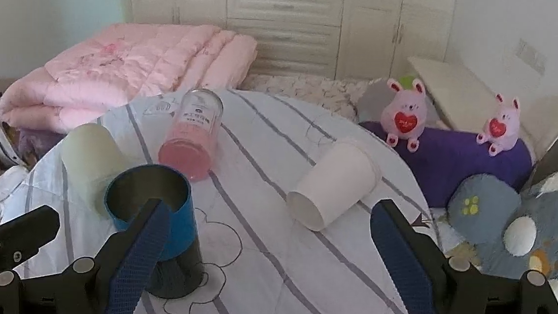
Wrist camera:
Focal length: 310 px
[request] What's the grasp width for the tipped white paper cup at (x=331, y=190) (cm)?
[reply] about 5.9 cm
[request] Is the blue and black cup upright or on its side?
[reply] The blue and black cup is standing upright.
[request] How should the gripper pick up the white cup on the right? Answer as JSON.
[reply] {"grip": "close the jaws gently around its sides", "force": "light, so the cup isn't crushed", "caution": "it may roll if nudged"}
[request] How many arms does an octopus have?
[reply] An octopus has eight arms.
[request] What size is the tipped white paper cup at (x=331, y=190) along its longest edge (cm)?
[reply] about 10.2 cm
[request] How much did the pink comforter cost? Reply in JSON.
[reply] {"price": null, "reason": "The photo can't show what it cost."}
